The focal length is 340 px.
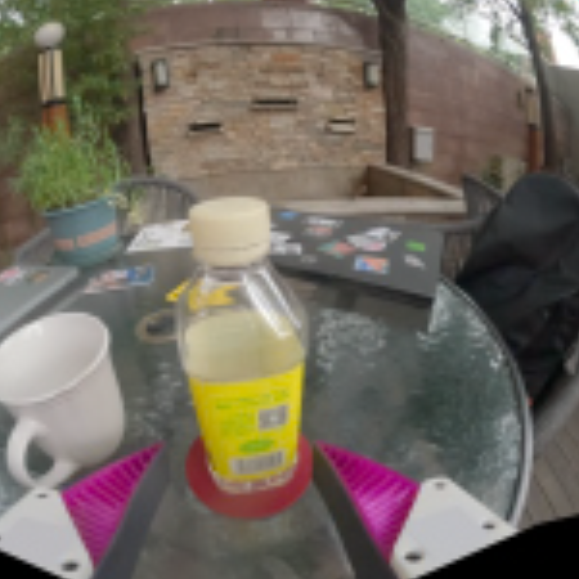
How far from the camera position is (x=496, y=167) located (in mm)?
4129

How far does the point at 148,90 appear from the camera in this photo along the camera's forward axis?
8.608ft

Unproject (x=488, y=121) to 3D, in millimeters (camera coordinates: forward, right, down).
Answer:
(3769, 3005, -2477)

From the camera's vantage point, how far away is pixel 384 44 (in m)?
3.118

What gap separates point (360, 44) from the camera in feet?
9.949

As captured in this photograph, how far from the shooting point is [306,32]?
9.264 feet

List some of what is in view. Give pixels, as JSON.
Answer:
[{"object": "white mug", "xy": [55, 395]}, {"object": "round glass table", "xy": [426, 368]}, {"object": "dark bag", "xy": [530, 272]}, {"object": "pale cap", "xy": [229, 229]}, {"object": "clear bottle", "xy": [245, 368]}]

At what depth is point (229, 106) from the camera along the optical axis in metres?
2.993

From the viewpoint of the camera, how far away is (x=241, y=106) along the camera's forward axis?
3.032 metres

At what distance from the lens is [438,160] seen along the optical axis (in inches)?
152.66

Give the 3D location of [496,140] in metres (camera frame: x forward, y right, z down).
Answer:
(3.935, 3.192, -2.260)
